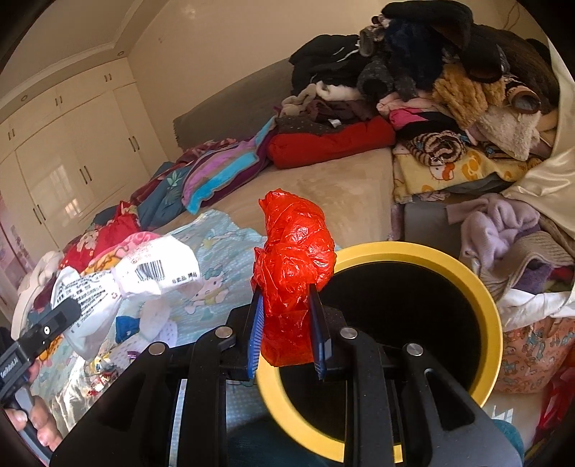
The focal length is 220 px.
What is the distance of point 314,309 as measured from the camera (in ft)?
0.308

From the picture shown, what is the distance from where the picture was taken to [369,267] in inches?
11.52

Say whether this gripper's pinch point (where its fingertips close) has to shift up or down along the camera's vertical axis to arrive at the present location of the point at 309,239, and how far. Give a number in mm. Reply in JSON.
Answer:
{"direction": "up", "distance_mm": 35}

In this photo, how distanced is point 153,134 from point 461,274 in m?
3.492

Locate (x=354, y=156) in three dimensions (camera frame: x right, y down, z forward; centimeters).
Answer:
(25.0, -29.0, 74.4)

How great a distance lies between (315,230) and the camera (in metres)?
0.143

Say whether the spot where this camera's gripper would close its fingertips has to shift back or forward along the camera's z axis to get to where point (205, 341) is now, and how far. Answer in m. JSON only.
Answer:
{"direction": "back", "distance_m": 0.060}

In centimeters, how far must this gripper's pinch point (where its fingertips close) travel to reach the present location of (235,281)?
27.0

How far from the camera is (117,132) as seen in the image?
204.8 cm

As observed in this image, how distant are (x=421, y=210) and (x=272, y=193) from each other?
716 millimetres

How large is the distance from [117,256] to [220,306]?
0.518 meters

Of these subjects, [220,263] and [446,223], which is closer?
[220,263]

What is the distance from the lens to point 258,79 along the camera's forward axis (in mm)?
1360

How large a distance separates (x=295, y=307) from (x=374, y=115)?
0.907 metres

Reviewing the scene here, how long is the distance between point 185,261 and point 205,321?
192mm

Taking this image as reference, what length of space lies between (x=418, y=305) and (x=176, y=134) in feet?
8.614

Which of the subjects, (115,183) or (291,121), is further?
(115,183)

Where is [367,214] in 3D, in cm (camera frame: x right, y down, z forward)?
(21.5, -5.7, 55.1)

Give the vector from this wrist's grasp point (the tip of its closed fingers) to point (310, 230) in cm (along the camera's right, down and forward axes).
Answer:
(1.5, -4.0, 1.3)

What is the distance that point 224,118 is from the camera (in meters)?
1.662

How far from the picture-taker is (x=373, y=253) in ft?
0.941

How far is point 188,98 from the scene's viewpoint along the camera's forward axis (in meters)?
1.962

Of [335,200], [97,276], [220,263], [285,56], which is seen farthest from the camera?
[285,56]

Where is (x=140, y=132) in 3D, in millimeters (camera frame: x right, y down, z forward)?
(-2032, -1448, 2343)

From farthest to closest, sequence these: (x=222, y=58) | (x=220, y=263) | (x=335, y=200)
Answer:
(x=222, y=58) → (x=335, y=200) → (x=220, y=263)

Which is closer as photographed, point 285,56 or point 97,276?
point 97,276

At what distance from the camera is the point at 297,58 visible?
88.2 centimetres
